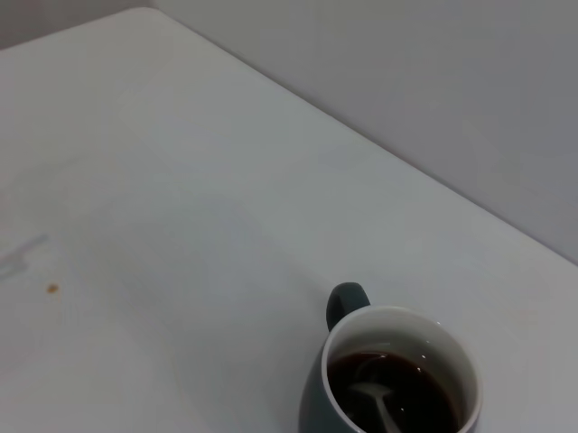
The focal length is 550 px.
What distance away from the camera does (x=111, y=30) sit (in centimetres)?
65.3

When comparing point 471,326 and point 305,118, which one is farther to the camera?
point 305,118

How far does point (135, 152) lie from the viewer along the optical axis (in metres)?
0.50

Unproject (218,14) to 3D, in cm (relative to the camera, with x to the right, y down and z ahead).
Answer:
(-8.6, -22.7, 61.5)

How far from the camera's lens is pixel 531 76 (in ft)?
1.23

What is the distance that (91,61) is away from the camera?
60.2cm

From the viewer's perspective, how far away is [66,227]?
0.43 meters

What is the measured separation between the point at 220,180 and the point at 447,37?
0.716 ft

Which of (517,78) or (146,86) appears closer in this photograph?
(517,78)

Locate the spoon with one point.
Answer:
(386,415)

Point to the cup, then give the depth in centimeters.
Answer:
(424, 330), 29.2 centimeters

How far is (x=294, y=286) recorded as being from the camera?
40.8cm

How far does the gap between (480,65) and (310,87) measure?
8.01 inches

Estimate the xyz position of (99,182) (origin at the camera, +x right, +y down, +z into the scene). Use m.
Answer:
(-0.167, -0.030, 0.470)

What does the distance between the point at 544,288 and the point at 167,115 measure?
0.37 meters

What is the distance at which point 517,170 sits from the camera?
0.43 metres

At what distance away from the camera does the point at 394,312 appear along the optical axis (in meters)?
0.29

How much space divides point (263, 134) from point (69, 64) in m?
0.24

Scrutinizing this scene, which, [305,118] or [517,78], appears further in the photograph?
[305,118]
